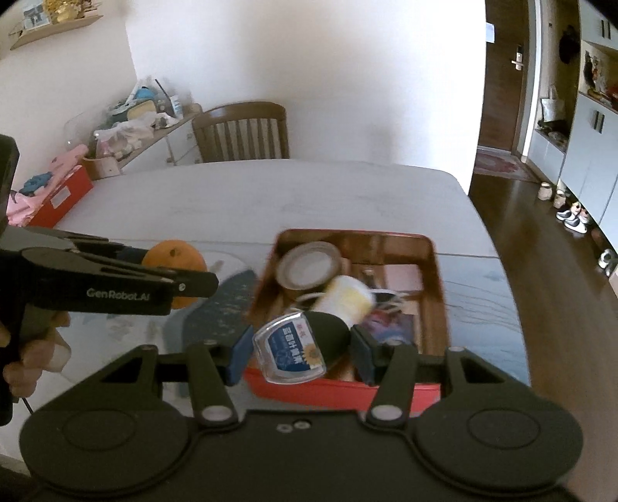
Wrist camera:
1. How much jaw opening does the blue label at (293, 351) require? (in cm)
1.5 cm.
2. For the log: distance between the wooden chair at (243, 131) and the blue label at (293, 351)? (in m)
1.252 m.
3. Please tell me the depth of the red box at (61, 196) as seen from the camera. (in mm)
628 mm.
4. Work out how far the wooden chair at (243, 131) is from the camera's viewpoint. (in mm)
1180 mm.
